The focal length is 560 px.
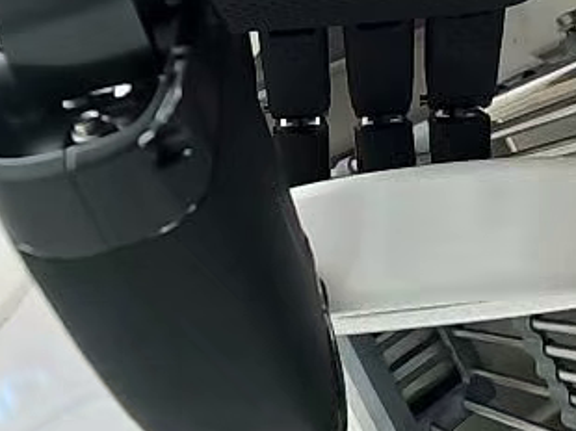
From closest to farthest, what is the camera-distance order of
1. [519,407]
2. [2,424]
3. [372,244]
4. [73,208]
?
[73,208]
[372,244]
[519,407]
[2,424]

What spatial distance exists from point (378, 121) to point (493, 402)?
0.946 feet

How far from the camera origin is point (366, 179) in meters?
0.131

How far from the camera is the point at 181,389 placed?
0.077 meters

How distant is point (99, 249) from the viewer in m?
0.063

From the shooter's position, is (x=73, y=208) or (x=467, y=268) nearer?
(x=73, y=208)

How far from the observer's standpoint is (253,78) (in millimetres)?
69

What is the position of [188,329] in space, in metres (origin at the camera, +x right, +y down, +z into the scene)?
(-0.012, 0.014, 0.071)

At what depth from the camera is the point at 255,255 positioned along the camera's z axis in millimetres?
68

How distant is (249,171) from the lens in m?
0.066

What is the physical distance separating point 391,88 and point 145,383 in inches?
4.00

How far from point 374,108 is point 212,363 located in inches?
3.87

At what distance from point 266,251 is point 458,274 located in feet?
0.276

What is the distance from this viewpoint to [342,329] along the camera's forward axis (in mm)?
153

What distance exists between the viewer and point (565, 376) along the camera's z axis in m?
0.307

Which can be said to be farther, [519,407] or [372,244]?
[519,407]

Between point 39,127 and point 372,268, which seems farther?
point 372,268

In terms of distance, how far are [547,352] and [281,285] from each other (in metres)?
0.287

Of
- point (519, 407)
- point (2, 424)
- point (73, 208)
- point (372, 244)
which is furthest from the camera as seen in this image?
point (2, 424)

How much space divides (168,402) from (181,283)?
0.84 inches

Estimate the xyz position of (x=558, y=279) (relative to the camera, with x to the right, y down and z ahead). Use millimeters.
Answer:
(69, 16, 143)

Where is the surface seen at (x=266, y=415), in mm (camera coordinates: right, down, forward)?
(-3, 28, 81)

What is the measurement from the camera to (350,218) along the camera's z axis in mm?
133
